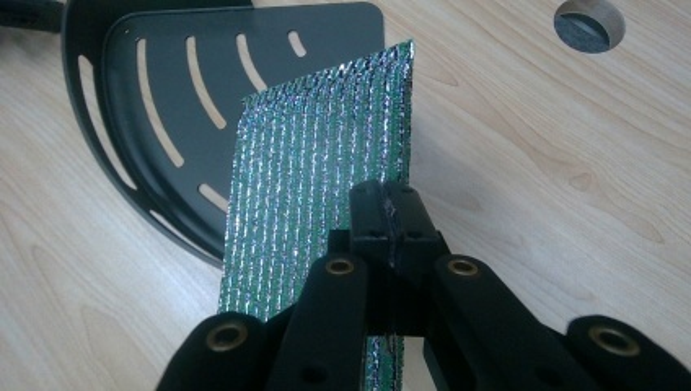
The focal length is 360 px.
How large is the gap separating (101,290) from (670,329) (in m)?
0.35

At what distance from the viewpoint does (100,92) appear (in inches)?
10.32

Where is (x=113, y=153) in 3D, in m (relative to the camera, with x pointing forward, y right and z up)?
(0.256, -0.168, 0.030)

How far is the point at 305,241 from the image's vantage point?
14.7 cm

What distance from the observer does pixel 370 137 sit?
13.1cm

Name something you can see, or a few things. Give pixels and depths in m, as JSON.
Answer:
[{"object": "tray", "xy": [163, 90], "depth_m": 0.267}]

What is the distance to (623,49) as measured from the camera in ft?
0.83

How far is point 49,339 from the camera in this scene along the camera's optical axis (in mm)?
227

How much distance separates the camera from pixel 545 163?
0.24 m

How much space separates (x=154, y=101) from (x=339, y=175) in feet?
0.65

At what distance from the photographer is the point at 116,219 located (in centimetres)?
24.4

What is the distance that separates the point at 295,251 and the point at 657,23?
0.31 meters

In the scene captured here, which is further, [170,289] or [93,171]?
[93,171]

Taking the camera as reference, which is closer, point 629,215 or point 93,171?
point 629,215

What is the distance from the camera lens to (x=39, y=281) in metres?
0.24

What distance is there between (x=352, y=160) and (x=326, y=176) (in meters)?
0.01

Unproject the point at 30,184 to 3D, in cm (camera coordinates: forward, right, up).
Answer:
(25.5, -22.8, 0.7)

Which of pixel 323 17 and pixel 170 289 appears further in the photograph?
pixel 323 17
